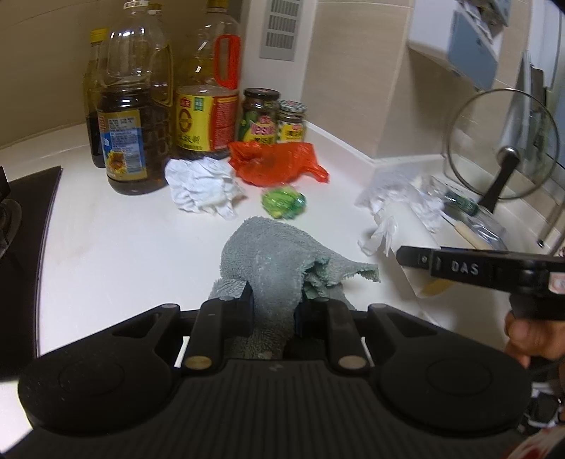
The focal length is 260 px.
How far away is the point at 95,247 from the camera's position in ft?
0.838

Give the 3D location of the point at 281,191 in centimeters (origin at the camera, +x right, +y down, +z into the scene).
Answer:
(0.7, -4.1, 33.8)

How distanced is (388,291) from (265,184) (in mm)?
229

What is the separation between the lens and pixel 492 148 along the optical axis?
1.750 ft

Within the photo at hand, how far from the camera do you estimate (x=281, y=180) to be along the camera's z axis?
39.3 centimetres

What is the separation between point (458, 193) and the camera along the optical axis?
46.9 centimetres

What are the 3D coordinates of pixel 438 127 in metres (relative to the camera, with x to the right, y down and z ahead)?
(0.364, -0.212, 0.476)

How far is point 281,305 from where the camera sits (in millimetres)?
121

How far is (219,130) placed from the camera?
1.357 ft

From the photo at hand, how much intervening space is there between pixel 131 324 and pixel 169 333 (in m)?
0.014

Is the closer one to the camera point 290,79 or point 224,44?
point 224,44

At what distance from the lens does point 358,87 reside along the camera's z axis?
39.0cm

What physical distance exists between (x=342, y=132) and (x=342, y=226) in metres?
0.203

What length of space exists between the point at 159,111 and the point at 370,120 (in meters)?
0.325

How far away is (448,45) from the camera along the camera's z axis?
232mm

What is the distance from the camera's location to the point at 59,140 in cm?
40.2

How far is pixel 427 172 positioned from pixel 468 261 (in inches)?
19.08

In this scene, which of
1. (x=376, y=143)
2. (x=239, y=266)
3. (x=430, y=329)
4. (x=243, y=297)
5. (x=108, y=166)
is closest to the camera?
(x=430, y=329)

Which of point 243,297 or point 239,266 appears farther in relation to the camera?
point 239,266

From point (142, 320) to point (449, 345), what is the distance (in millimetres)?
102

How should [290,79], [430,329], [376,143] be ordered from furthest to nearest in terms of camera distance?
[290,79]
[376,143]
[430,329]

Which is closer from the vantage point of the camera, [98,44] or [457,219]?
[98,44]

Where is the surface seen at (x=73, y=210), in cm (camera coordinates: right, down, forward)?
(-28.9, -1.7, 29.5)
